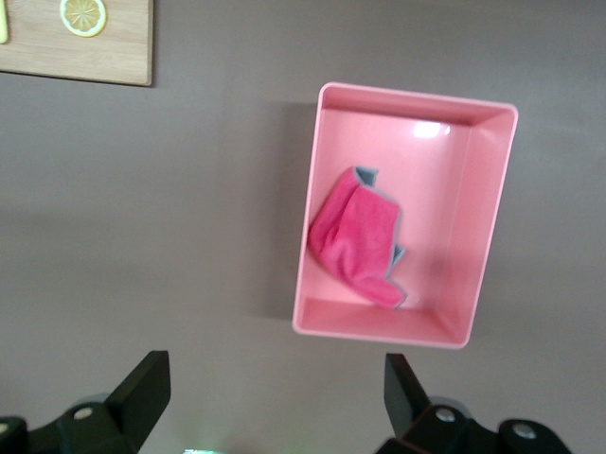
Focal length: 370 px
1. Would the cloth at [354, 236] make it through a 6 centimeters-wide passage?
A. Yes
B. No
B
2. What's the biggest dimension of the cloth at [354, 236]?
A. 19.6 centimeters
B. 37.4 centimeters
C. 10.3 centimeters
A
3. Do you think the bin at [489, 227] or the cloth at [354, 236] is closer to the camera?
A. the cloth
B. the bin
B
